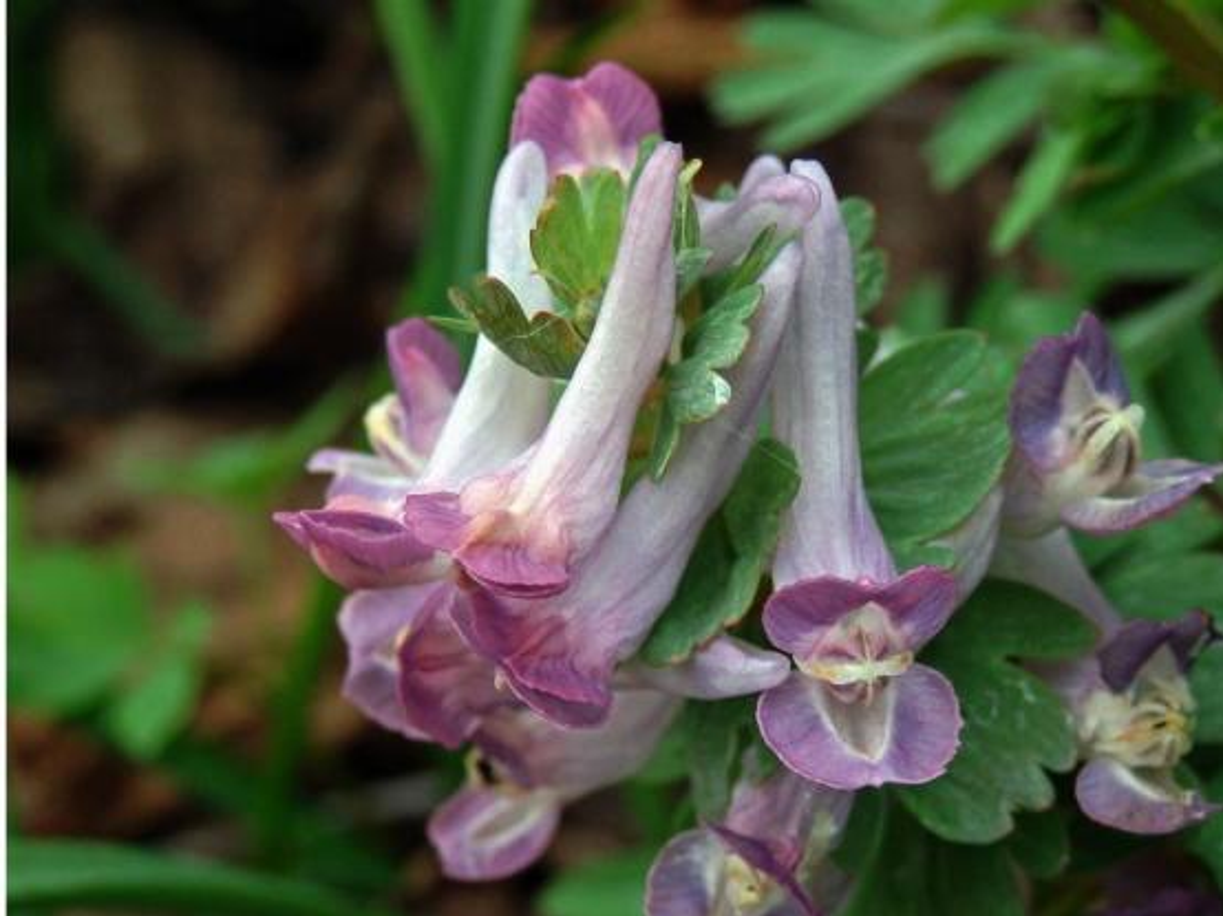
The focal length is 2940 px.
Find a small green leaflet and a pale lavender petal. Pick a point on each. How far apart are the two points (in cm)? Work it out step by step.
Small green leaflet: pixel (1001, 711), depth: about 10.8 cm
Pale lavender petal: pixel (634, 548), depth: about 10.3 cm
Difference in the image plane: about 1.5 cm
Depth difference = 10.8 - 10.3 = 0.5 cm
Distance = sqrt(difference in the image plane^2 + depth difference^2) = sqrt(1.5^2 + 0.5^2) = 1.6 cm
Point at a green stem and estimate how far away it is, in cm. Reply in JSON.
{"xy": [270, 910], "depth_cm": 14.5}
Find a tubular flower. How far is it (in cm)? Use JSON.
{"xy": [846, 566], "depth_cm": 10.2}
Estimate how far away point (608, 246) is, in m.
0.104
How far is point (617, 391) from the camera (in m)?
0.101
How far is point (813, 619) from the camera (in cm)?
10.0
